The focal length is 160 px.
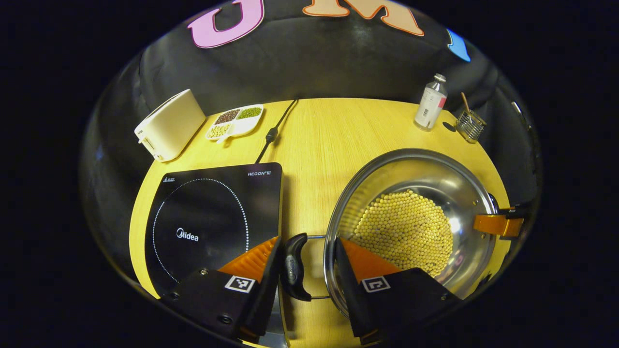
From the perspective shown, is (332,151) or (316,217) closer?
(316,217)

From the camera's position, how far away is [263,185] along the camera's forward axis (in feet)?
0.617

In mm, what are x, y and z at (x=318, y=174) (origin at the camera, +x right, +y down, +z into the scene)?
(16, -4, 247)

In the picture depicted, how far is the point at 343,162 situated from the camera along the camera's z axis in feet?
0.847

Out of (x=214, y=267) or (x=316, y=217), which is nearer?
(x=214, y=267)

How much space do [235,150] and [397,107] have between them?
1.525ft

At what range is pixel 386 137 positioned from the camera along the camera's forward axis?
0.954 feet

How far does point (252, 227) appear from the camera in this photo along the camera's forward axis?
0.154 meters

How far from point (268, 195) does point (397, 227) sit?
177 mm

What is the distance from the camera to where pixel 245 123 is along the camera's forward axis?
332 millimetres

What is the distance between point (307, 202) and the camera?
0.220 meters

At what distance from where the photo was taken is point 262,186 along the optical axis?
0.612 feet

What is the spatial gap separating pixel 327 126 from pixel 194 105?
410mm

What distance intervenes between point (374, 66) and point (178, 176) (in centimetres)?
55.0

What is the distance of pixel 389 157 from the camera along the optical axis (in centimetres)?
16.8

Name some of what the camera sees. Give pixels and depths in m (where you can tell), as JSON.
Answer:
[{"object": "black induction cooktop", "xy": [213, 217], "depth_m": 0.160}, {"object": "wire basket", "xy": [470, 125]}, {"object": "steel pot", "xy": [435, 174], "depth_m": 0.171}, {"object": "white box-shaped appliance", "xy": [169, 125]}, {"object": "bottle", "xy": [430, 102]}]

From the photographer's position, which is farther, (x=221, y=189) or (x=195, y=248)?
(x=221, y=189)

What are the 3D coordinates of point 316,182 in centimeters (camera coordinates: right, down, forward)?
(1.1, 1.0, 23.8)
